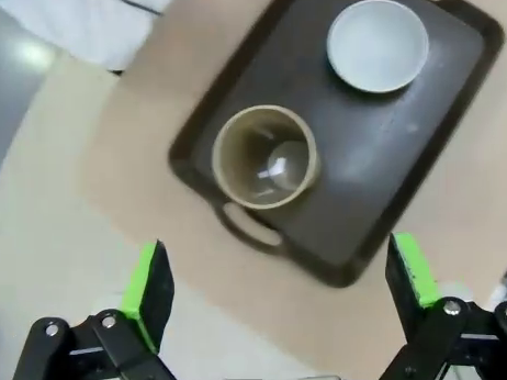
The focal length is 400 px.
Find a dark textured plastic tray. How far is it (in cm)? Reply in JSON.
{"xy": [379, 142], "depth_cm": 48.5}
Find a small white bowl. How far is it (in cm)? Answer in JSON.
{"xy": [376, 38], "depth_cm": 46.9}
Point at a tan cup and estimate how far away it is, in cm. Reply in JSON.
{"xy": [245, 153], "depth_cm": 41.2}
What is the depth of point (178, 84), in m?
0.535
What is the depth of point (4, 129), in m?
1.594
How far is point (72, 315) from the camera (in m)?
1.366
